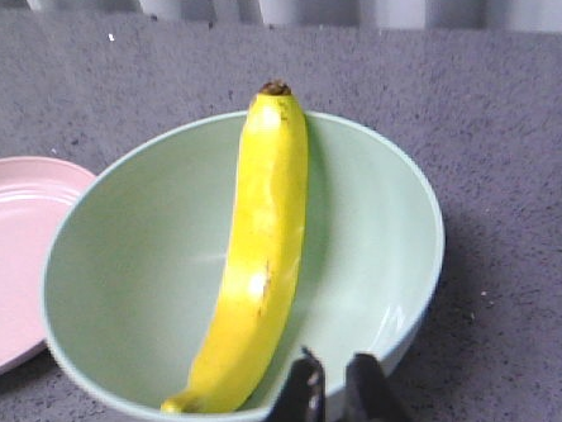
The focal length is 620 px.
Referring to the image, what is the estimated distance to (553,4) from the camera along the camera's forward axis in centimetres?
53.9

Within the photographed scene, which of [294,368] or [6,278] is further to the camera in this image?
[6,278]

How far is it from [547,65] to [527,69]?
0.056ft

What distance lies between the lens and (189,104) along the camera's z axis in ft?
1.814

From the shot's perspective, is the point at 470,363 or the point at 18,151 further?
the point at 18,151

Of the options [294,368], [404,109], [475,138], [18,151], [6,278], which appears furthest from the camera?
[18,151]

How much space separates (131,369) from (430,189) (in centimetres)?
17.4

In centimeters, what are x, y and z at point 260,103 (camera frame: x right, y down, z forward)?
(-1.1, -5.9, 34.2)

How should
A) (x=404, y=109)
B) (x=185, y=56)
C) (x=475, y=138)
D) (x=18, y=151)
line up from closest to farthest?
(x=475, y=138) < (x=404, y=109) < (x=18, y=151) < (x=185, y=56)

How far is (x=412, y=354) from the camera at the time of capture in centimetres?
34.7

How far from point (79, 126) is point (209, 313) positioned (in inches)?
10.27

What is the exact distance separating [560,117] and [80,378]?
38.9cm

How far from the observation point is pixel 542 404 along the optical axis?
31.4cm

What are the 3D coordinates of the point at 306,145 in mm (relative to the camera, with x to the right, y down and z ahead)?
(15, -37, 350)

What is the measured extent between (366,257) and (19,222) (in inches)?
10.42

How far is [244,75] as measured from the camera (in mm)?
571

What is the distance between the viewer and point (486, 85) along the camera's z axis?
509 millimetres

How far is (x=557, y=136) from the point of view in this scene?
0.454m

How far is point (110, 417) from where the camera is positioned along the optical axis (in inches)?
13.78

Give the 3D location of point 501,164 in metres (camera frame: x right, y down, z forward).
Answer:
(0.160, -0.034, 0.443)

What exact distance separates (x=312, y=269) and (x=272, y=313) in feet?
0.183

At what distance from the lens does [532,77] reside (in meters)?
0.507

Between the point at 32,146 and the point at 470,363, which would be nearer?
the point at 470,363
